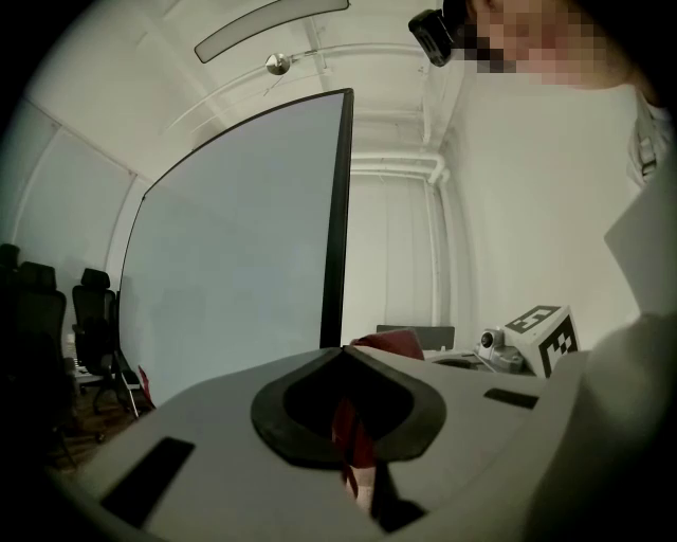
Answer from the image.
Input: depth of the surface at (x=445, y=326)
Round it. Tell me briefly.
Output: Somewhere near 1.4 meters.
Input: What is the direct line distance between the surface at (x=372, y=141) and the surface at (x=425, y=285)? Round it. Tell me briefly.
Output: Looks like 2.1 meters.
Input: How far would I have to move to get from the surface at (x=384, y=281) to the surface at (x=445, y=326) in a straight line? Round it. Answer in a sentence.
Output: They're about 0.8 meters apart.
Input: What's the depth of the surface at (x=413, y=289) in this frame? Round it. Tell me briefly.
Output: 1.7 meters from the camera.
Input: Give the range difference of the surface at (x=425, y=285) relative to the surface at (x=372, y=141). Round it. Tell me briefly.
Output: Close to -0.3 meters.
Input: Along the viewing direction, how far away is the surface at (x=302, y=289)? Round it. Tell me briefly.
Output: Looks like 0.2 meters.
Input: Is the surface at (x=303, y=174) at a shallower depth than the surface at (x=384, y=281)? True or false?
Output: True.
